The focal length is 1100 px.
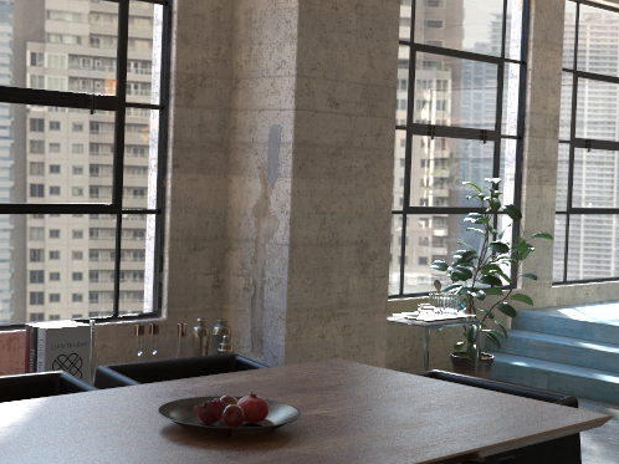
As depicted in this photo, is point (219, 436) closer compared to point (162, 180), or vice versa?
point (219, 436)

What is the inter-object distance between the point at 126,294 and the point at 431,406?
3.10 metres

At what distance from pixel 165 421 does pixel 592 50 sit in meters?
7.52

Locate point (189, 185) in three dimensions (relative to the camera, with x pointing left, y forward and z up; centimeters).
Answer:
(73, 669, 28)

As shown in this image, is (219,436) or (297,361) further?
(297,361)

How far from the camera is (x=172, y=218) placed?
6.61 meters

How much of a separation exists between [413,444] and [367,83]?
3.98m

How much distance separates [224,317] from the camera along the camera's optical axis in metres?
6.95

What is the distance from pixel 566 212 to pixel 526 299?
220 cm

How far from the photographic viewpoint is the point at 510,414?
3.70 m

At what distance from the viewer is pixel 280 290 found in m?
6.58

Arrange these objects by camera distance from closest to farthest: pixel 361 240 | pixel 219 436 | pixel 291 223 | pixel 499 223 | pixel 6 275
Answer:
pixel 219 436 → pixel 6 275 → pixel 291 223 → pixel 361 240 → pixel 499 223

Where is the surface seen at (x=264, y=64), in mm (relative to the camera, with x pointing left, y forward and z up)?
(275, 6659, 1018)

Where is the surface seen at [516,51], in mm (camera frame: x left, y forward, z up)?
(-1714, 9119, 1494)

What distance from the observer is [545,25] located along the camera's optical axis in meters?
9.26

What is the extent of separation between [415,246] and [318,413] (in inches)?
191

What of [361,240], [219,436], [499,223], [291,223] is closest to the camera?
[219,436]

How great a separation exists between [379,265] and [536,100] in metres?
2.90

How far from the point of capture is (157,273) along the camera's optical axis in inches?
261

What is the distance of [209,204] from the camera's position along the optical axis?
681cm

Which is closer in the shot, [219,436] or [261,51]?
[219,436]

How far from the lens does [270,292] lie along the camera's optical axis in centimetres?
664

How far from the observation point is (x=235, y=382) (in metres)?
4.06
